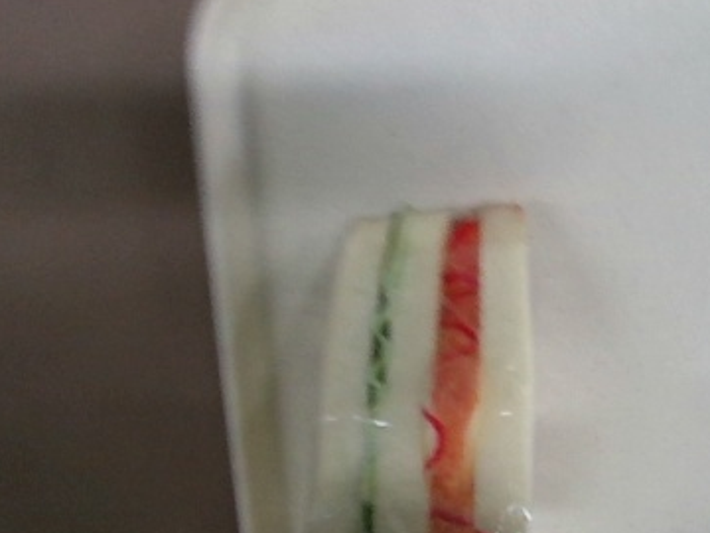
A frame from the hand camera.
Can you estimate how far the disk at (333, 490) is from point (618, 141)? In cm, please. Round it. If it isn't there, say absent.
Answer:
absent
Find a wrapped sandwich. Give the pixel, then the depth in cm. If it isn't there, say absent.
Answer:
(421, 532), 15 cm
